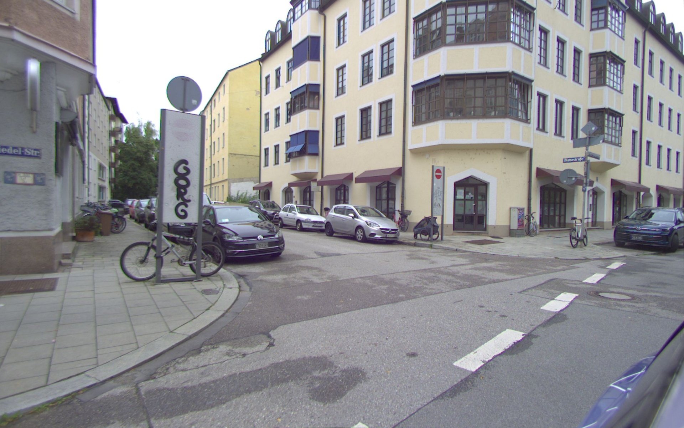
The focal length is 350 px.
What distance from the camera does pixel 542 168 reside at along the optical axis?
1740 centimetres

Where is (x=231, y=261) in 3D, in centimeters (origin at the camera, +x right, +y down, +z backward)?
(-269, 127, -900)

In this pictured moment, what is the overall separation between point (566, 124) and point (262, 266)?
18825 mm

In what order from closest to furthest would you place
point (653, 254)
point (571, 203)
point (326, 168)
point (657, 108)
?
point (653, 254)
point (571, 203)
point (326, 168)
point (657, 108)

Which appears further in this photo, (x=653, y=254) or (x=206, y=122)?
(x=653, y=254)

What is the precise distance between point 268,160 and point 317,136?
8879 millimetres

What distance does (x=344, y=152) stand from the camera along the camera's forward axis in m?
22.8

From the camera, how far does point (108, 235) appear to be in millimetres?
13454

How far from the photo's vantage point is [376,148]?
20183 mm

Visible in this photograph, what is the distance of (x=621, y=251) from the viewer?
40.7 ft

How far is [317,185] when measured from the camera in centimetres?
2478

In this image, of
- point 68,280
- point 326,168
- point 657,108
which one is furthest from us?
point 657,108

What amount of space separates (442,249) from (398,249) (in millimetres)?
1820

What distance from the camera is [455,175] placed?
1620cm

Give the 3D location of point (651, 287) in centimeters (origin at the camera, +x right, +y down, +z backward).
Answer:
(593, 141, -669)

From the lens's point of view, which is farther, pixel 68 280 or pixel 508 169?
pixel 508 169

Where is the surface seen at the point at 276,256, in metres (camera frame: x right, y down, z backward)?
(-1.67, 1.23, -9.78)

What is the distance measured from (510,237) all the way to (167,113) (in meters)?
14.1

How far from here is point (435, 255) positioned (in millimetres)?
10525

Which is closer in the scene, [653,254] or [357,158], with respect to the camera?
[653,254]

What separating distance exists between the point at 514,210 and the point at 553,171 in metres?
3.13

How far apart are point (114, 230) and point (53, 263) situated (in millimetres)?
9743

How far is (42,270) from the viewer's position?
20.5 feet
